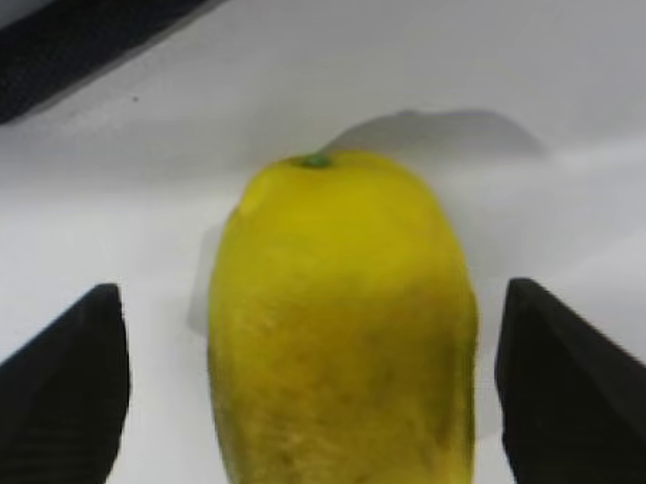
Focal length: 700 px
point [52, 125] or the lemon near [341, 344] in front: lemon near [341, 344]
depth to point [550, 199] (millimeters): 151
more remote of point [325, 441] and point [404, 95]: point [404, 95]
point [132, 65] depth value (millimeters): 144
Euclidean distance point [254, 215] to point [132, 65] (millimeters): 47
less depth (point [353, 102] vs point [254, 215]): point [254, 215]
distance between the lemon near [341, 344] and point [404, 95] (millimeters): 58
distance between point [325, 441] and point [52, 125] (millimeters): 86
